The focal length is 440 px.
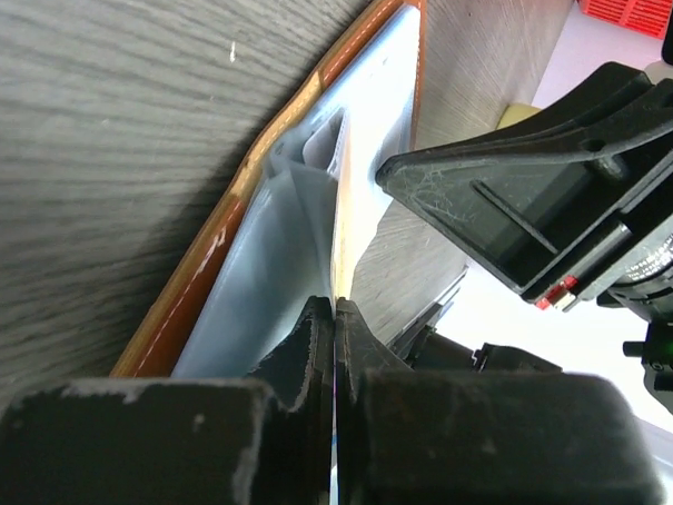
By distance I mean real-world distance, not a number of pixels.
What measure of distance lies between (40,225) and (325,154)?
0.08 meters

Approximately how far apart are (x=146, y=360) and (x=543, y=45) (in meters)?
0.56

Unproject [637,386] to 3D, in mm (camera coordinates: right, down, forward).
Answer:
(456, 203, 646)

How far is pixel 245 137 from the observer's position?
10.9 centimetres

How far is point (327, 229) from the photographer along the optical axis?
0.433ft

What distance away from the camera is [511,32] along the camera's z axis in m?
0.32

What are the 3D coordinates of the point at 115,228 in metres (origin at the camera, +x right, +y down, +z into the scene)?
(-0.044, -0.005, 0.086)

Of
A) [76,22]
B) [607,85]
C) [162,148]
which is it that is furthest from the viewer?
[607,85]

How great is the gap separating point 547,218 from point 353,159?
9.2cm

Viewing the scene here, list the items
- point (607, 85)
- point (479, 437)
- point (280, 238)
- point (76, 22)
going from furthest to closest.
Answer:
point (607, 85) → point (280, 238) → point (76, 22) → point (479, 437)

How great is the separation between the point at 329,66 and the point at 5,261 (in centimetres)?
9.3

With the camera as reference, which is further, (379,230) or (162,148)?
(379,230)

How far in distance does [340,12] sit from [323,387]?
103mm

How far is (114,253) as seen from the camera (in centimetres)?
8.8

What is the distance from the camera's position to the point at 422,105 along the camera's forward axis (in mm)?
214

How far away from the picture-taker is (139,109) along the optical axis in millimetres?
80

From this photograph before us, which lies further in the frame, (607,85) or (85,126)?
(607,85)

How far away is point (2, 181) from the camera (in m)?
0.07

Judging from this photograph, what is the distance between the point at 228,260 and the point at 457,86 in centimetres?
20.1

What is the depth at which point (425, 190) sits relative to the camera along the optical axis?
0.17m

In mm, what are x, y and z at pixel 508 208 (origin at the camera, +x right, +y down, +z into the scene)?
(70, -18, 176)

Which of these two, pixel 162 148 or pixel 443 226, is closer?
pixel 162 148

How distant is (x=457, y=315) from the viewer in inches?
30.59
